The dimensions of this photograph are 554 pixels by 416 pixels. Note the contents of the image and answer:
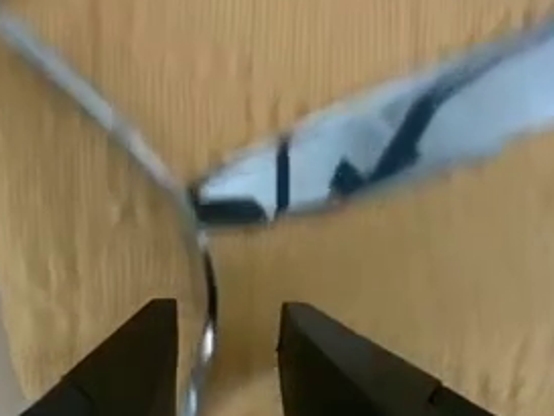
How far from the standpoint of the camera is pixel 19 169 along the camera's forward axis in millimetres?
121

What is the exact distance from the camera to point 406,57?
0.139 metres

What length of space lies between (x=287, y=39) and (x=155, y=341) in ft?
0.236

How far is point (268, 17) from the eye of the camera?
0.434ft

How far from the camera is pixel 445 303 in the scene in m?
0.143

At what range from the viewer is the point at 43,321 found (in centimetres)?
12.3

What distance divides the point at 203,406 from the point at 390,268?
0.047 meters

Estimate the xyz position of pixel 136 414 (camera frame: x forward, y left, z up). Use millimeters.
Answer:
(65, 14, -21)

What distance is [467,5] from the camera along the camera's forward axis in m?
0.142

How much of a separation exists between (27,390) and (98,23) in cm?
7.4

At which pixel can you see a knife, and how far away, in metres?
(449, 104), 0.141 metres

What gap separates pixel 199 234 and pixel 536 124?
0.072m

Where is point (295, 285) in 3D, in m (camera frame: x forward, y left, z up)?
(0.134, -0.003, -0.015)

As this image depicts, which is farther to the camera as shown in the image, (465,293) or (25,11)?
(465,293)

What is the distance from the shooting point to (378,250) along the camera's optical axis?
13.9cm

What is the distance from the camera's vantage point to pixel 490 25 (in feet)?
0.470

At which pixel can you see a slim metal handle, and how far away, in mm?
[201,345], 130 mm
